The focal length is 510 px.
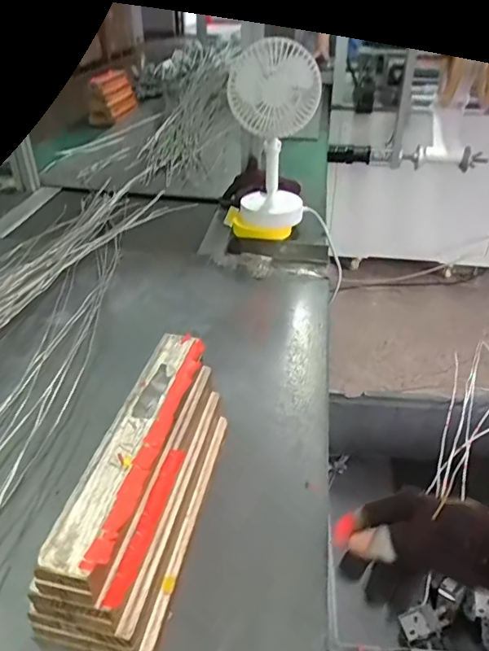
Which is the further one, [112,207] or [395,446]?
[112,207]

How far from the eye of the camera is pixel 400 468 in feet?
2.798

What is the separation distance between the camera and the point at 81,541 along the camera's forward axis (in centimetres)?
33.4

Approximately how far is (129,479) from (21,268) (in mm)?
498

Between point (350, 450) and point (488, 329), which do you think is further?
point (488, 329)

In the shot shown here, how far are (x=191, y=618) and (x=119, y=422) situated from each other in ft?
0.538

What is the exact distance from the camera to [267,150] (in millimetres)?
985

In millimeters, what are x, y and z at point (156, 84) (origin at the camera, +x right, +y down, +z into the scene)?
(-383, -1046, 2198)

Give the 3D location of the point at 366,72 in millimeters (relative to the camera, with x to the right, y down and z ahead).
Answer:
(562, -1170, 2340)

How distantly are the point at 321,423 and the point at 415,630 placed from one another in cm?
29.6

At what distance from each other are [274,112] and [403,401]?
542mm

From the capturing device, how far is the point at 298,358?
686mm

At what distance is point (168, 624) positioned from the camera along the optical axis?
0.396 m

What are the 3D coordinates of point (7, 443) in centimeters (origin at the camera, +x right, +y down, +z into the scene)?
(-24.1, 12.1, 51.7)

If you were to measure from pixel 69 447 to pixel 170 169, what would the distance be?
92.6 cm

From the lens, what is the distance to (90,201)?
111.5 cm

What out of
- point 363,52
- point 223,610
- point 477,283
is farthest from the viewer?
point 363,52

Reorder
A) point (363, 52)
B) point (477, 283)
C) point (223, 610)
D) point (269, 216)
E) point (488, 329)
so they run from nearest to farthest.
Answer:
1. point (223, 610)
2. point (269, 216)
3. point (488, 329)
4. point (477, 283)
5. point (363, 52)

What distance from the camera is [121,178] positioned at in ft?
3.891

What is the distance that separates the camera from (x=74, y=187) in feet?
3.951

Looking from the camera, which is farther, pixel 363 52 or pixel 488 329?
pixel 363 52

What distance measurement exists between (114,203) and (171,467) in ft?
2.603

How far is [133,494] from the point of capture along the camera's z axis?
0.362 metres
